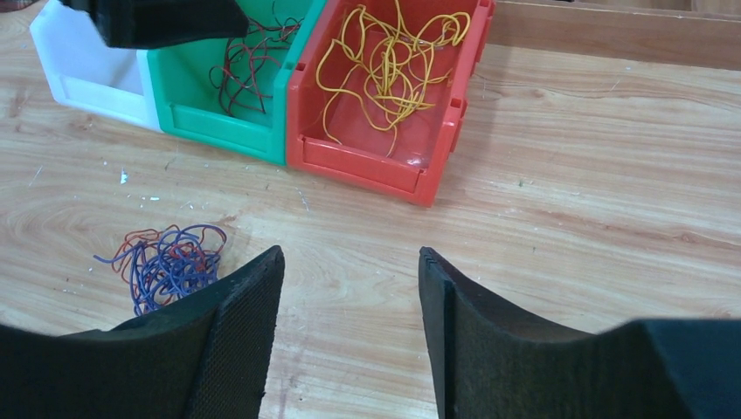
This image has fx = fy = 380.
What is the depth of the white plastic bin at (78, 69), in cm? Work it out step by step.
Physical span: about 12.7 cm
Edge pixels: (30, 31), (155, 110)
Apparent span = sqrt((155 - 30)^2 + (110 - 31)^2) = 148 px
Distance from the camera = focal length * physical span / apparent span = 380 * 12.7 / 148 = 32.6 cm
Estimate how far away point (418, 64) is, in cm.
34.3
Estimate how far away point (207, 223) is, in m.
0.323
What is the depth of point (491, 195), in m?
0.305
